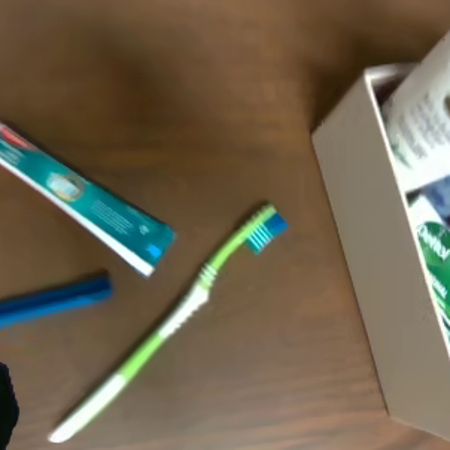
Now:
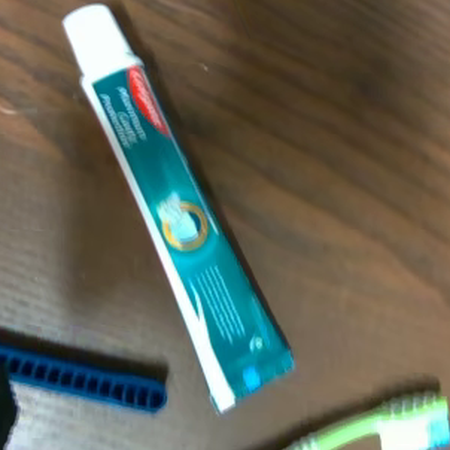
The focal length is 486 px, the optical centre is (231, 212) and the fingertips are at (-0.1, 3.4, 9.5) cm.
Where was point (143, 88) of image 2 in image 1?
[11, 134]
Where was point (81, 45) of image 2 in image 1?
out of view
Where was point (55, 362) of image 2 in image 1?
[41, 297]
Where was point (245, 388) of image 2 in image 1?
[154, 257]
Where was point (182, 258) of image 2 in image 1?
[76, 204]
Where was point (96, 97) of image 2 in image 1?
out of view
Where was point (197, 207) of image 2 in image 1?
[71, 176]
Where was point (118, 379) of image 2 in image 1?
[79, 288]
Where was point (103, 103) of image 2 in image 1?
out of view
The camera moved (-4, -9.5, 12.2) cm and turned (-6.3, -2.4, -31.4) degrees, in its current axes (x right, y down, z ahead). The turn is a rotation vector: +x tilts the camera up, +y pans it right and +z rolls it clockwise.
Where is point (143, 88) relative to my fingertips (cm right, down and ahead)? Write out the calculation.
In image 1: (11, 134)
Lens distortion: small
With the camera's turn undone = (11, 134) rotated by (6.3, 2.4, 31.4) degrees = (115, -19)
Shift in y = -19 − 88 = -107 px
Pixels from centre = -19 − 212 = -231 px
Depth = (focal length × move down − pixels from centre × move ahead) ÷ shift = (486 × (-9.5) − (-231) × 12.2) ÷ (-107) = (-4617 − (-2818.2)) ÷ (-107) = -1798.8 ÷ (-107) = 16.8 cm
Right of the camera = (x − centre x) × depth ÷ focal length = (143 − 231) × 16.8 ÷ 486 = -3.0 cm
Down from the camera = (y − centre y) × depth ÷ focal length = (88 − 212) × 16.8 ÷ 486 = -4.3 cm
From the fingertips = (right, down, depth) − fingertips = (-3.0, -4.3, 16.8) − (-0.1, 3.4, 9.5) = (-2.9, -7.7, 7.3) cm
Would the fingertips close on that exact spot? no
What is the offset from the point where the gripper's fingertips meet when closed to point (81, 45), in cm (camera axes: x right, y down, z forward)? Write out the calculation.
In image 1: out of view, so can't triangulate
Estimated depth ≈ 15.7 cm
Right of the camera = (x − centre x) × depth ÷ focal length = (81 − 231) × 15.7 ÷ 486 = -4.8 cm
Down from the camera = (y − centre y) × depth ÷ focal length = (45 − 212) × 15.7 ÷ 486 = -5.4 cm
From the fingertips = (right, down, depth) − fingertips = (-4.8, -5.4, 15.7) − (-0.1, 3.4, 9.5) = (-4.7, -8.8, 6.2) cm
Would the fingertips close on that exact spot? no
